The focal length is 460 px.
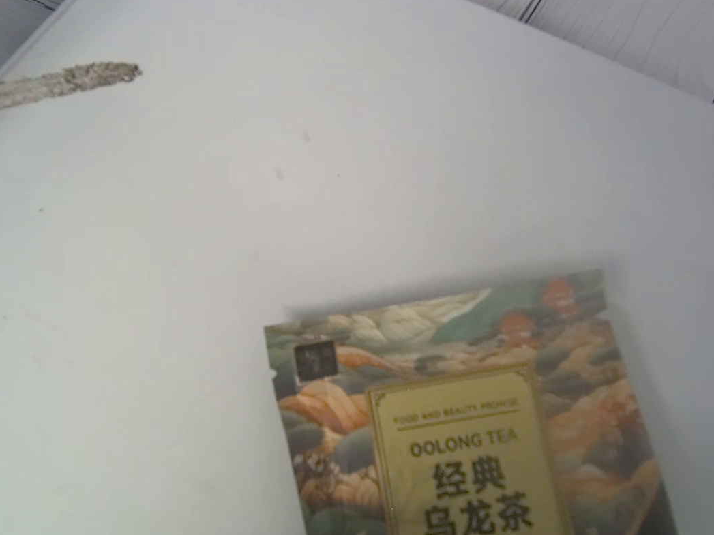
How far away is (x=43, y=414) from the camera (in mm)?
102

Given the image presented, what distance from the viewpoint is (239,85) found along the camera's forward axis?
0.461 feet

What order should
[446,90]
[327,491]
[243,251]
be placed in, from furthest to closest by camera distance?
[446,90]
[243,251]
[327,491]

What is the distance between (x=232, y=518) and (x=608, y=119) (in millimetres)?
144

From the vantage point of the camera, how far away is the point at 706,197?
0.447 feet

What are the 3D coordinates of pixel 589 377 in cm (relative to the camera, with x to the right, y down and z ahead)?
(5.3, 2.4, 11.1)

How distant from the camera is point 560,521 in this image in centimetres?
9.9

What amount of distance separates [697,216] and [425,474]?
0.329 ft

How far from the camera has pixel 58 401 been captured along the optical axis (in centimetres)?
10.4

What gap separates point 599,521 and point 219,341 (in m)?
0.09

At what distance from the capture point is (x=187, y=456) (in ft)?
0.33

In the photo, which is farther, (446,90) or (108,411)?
(446,90)

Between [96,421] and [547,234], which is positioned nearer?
[96,421]

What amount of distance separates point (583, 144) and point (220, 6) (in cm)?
12.0

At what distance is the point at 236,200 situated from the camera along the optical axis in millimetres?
127

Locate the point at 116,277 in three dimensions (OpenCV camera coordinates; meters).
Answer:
(-0.064, 0.003, 0.116)

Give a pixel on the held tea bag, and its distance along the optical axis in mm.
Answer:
(464, 459), 101 mm

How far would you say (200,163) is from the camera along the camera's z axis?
13.0 cm
